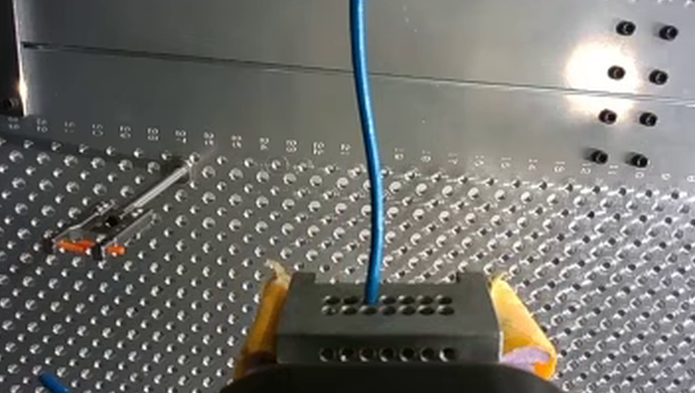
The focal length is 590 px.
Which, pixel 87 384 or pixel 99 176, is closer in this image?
pixel 99 176

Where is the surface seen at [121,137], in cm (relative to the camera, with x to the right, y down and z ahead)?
(-16.4, -4.3, 44.4)

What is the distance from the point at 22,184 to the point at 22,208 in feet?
0.06

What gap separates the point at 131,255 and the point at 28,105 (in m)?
0.13

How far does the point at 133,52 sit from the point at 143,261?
0.16m

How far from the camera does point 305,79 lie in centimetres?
42.7

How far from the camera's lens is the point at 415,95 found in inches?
16.80

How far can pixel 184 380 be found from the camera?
1.648 ft

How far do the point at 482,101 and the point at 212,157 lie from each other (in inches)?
7.93

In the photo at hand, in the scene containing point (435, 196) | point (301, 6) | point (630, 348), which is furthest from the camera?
point (630, 348)

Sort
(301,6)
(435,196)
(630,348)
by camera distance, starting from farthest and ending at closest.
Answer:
(630,348), (435,196), (301,6)

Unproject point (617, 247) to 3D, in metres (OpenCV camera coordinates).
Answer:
(0.209, 0.040, 0.452)

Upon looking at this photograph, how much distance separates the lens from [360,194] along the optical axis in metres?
0.45

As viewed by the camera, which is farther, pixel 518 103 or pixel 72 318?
pixel 72 318

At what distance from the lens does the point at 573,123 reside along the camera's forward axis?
1.402 feet

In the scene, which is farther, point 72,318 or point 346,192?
point 72,318

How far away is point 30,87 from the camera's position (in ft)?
1.43

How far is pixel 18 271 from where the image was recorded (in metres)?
0.48

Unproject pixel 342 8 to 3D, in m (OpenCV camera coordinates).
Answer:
(-0.003, -0.128, 0.413)

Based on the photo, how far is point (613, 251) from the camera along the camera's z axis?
0.45m

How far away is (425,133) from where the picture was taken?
434 millimetres

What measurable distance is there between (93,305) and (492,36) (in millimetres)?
367

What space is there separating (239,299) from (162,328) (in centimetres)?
6.9
